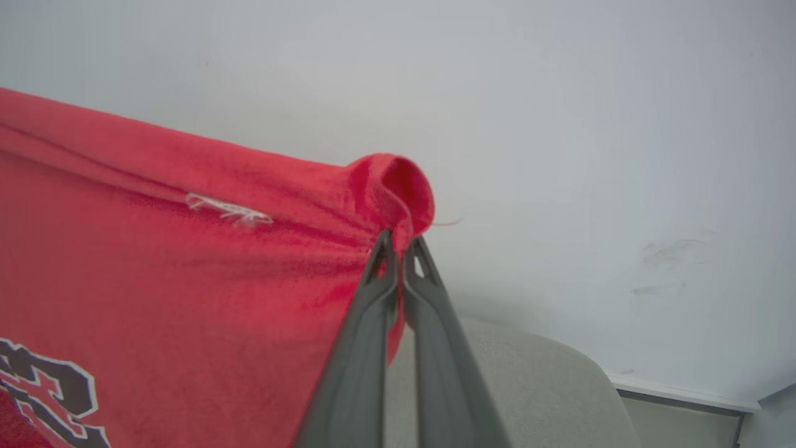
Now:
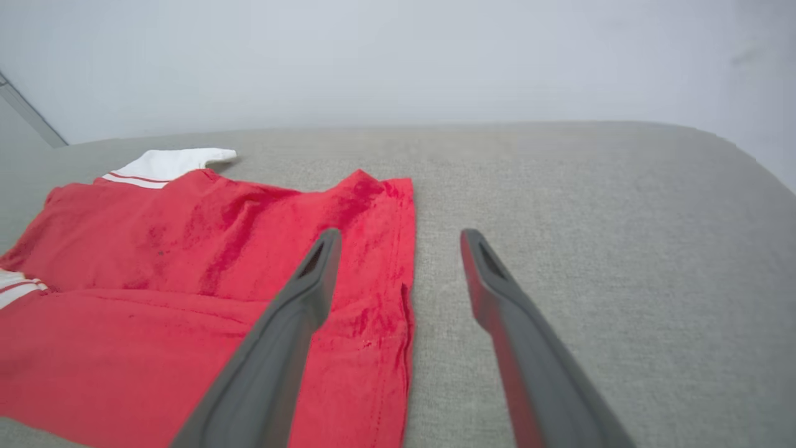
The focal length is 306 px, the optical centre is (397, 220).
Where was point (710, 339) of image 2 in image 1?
out of view
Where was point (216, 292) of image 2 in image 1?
out of view
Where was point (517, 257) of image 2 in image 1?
out of view
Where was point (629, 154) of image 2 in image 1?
[513, 406]
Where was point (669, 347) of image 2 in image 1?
out of view
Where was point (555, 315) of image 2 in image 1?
out of view
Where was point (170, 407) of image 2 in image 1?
out of view
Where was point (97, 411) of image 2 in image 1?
out of view
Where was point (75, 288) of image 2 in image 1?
out of view
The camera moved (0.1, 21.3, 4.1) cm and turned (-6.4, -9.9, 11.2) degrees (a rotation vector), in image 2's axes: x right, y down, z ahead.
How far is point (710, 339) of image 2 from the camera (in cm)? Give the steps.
In image 1: out of view, so can't triangulate
Estimated depth ~ 17.2 cm
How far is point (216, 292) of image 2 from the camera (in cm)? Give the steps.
In image 1: out of view, so can't triangulate
Estimated depth ~ 22.3 cm
